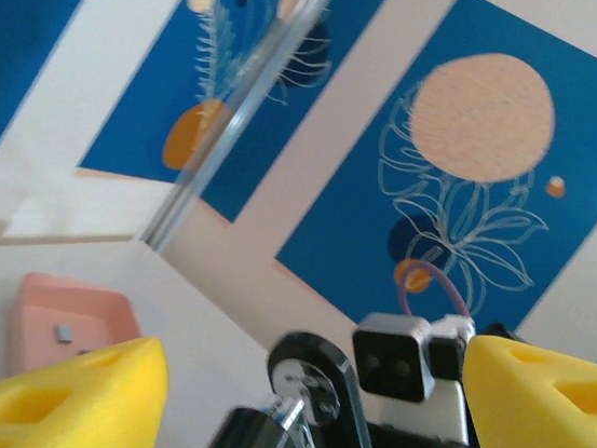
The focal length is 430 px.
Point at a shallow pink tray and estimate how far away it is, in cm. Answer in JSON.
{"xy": [97, 314], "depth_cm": 54.6}
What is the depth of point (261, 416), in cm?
13.4
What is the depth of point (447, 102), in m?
0.768
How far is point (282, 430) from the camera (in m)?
0.133
